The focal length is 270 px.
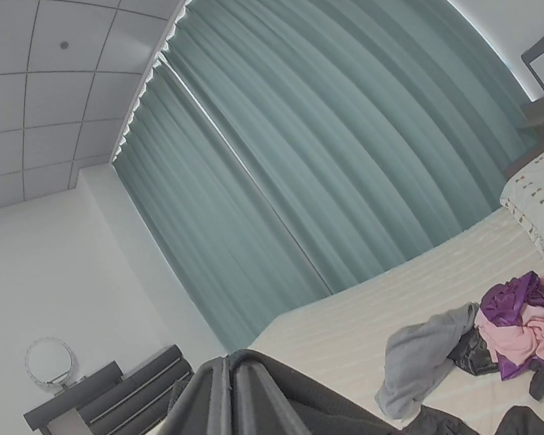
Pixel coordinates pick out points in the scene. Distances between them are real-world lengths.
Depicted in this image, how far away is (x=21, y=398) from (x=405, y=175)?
3.64 meters

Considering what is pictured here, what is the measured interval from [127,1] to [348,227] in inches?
91.84

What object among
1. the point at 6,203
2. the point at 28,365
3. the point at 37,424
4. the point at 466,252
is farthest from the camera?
the point at 6,203

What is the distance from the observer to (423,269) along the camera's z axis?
1.10 m

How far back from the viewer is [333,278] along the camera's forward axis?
1943 millimetres

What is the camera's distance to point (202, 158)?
2.26 meters

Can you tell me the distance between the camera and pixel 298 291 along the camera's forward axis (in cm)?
213.6

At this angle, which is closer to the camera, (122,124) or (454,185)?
(454,185)

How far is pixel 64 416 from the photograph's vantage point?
1.66 metres

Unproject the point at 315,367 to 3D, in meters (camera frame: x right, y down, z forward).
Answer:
(0.172, 0.539, 0.898)

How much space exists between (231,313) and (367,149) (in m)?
2.01

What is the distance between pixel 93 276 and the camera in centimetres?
256.8

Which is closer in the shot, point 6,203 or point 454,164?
point 454,164

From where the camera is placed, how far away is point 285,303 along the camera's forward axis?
7.359 ft

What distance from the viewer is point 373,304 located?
1.12 metres

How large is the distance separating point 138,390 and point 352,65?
3161mm

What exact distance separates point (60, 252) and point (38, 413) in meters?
1.75

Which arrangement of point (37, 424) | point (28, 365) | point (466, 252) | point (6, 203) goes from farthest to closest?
point (6, 203)
point (28, 365)
point (37, 424)
point (466, 252)

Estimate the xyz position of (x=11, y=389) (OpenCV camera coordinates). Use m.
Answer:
(-2.363, 1.644, 1.453)

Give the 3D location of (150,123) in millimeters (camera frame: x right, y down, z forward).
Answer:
(-1228, -990, 2485)

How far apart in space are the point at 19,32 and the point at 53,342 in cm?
276.8

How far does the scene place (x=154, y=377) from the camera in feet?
7.33

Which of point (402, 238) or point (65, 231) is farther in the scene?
point (65, 231)
